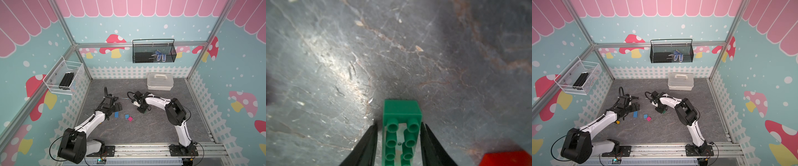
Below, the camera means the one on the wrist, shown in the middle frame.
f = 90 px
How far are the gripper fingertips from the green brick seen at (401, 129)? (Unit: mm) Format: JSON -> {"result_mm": 19}
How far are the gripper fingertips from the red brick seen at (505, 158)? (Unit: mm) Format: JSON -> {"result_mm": 157}
